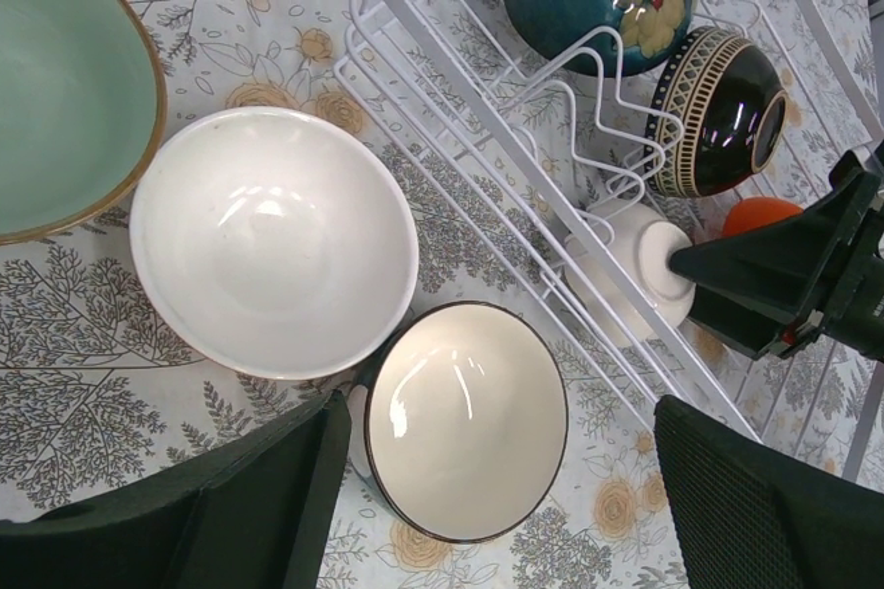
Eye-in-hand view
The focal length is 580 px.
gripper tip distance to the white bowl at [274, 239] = 18.6 cm
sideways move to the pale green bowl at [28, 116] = Left: 20.0 cm
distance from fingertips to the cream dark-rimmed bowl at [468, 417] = 19.9 cm
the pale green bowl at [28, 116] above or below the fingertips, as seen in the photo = Above
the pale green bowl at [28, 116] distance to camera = 24.1 cm
